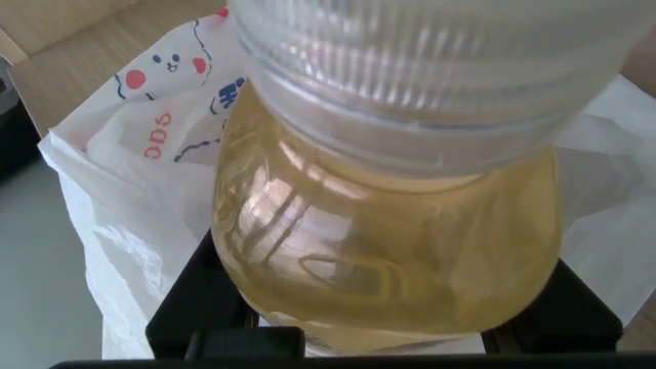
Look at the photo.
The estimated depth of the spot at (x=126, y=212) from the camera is 13.9 centimeters.
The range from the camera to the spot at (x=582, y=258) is 13.8 centimeters.
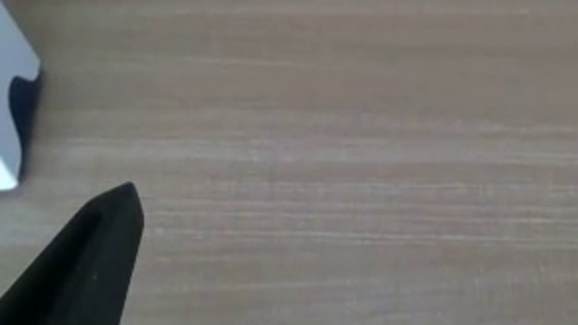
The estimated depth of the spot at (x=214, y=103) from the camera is 44.5 centimeters.
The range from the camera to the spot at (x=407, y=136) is 42.3 centimeters.
